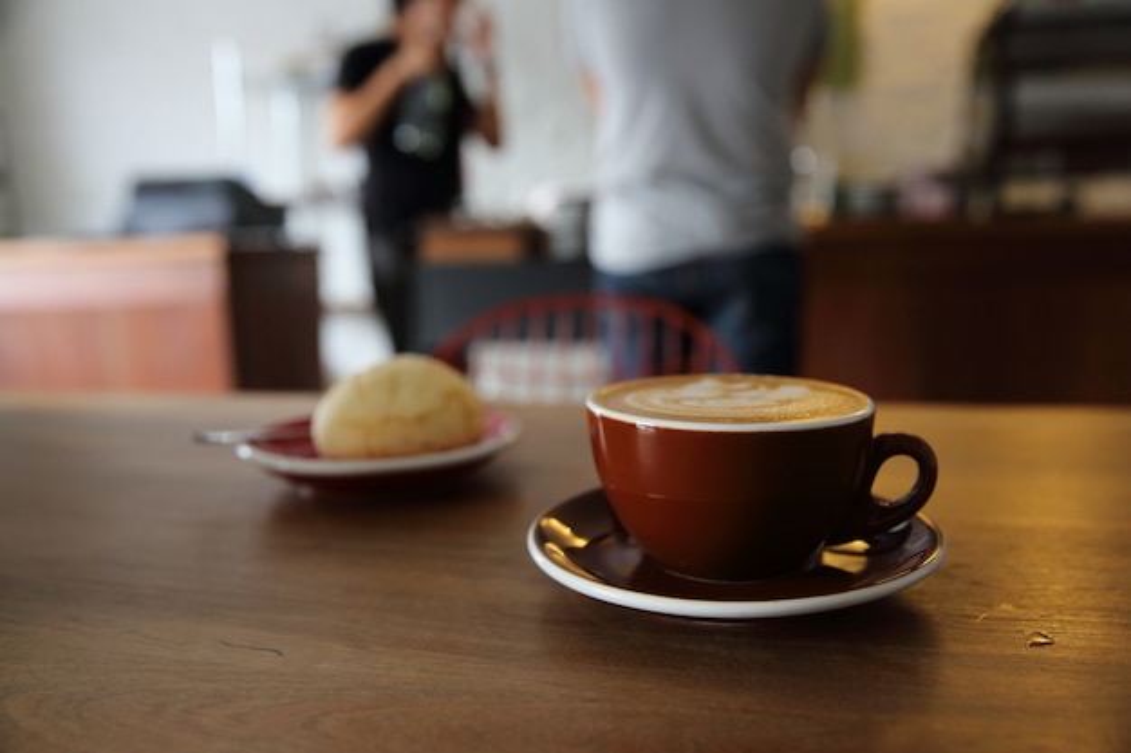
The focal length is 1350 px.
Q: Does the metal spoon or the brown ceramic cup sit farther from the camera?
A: The metal spoon.
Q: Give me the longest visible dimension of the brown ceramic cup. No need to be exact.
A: About 12 cm.
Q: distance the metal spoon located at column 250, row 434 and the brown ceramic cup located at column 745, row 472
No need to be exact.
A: About 34 cm.
